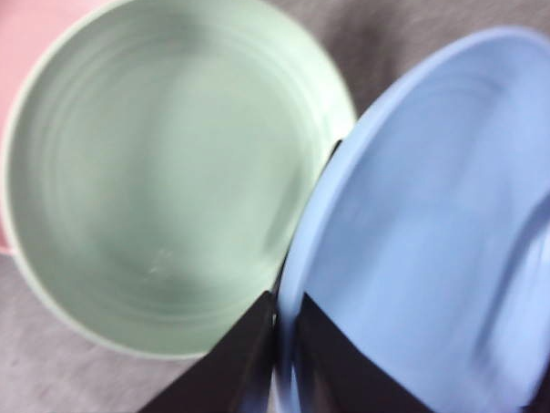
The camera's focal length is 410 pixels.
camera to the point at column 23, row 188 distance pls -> 182 mm
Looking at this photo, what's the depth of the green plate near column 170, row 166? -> 235 mm
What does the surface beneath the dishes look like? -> It is a grey, slightly mottled surface.
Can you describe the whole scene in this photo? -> A blue dish is tilted close to the camera on the right, with the dark gripper fingers at its rim. Behind it, a pale green round dish rests on a grey surface, and part of a pink object shows at the left edge.
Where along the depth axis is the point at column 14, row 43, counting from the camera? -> 276 mm
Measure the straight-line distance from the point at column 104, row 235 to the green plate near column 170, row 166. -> 52 mm
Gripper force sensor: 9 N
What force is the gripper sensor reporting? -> 9 N
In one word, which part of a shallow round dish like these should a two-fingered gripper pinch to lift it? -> Rim
